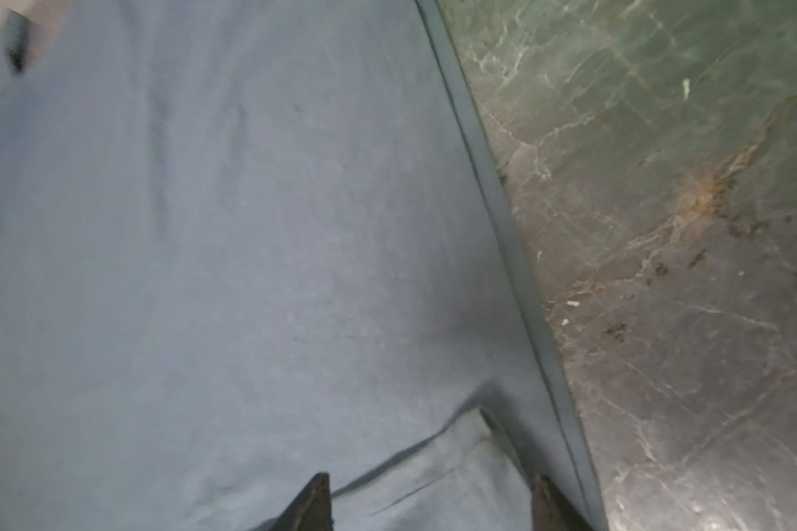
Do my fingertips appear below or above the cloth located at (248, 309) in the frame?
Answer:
Below.
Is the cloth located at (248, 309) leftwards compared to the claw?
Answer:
Yes.
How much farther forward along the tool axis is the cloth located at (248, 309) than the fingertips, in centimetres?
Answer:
Around 10.3 centimetres.
